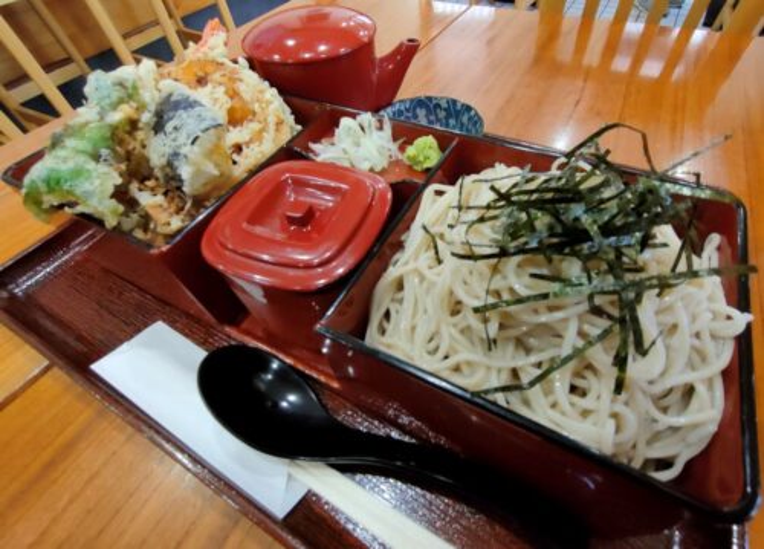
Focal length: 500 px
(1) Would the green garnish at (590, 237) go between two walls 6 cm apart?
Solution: No.
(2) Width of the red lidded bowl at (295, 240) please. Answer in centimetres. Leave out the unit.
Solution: 8.9
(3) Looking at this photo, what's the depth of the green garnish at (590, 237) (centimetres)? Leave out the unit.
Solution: 22.0
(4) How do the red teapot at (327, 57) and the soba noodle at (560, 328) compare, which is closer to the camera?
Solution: soba noodle
